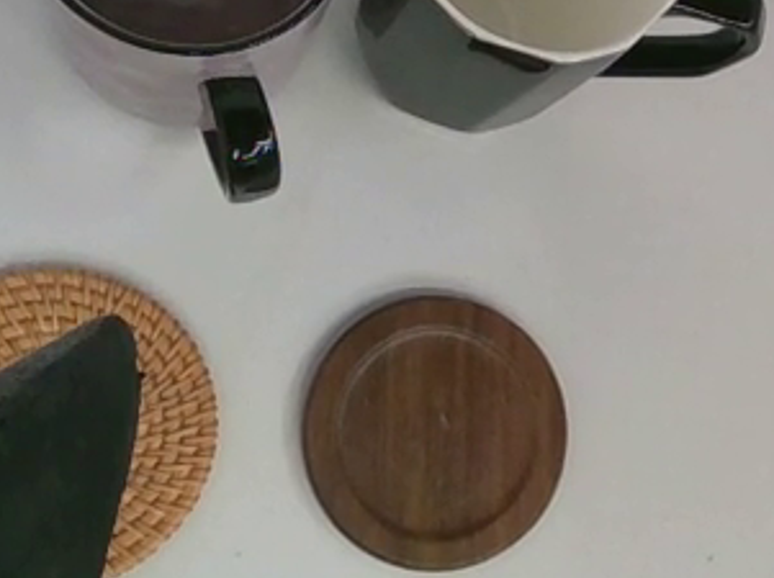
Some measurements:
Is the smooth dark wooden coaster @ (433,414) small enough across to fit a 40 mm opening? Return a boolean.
False

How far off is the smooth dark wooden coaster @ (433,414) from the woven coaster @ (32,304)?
133 mm

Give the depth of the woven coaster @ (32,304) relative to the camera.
344 mm

